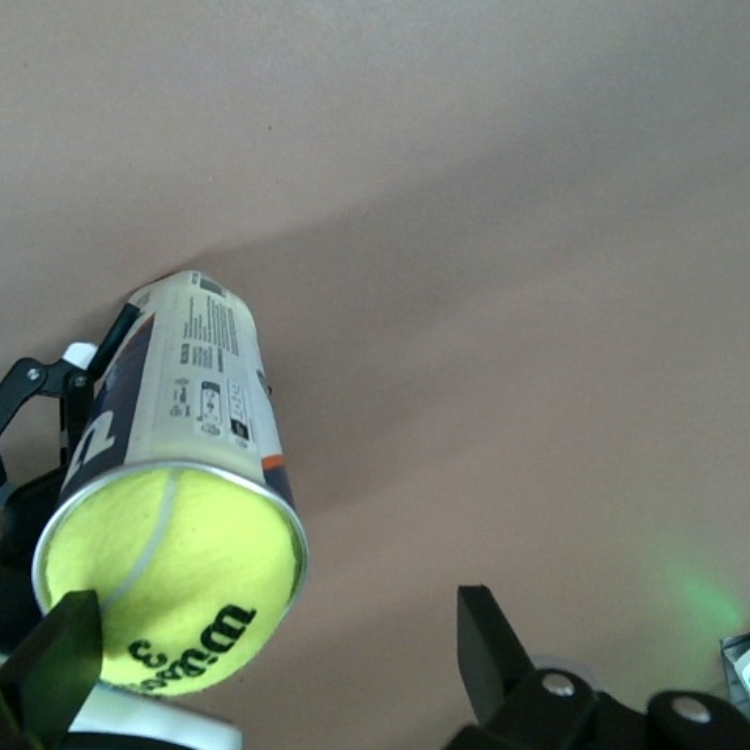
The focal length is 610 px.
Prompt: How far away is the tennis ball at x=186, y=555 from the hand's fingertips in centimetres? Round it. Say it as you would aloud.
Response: three centimetres

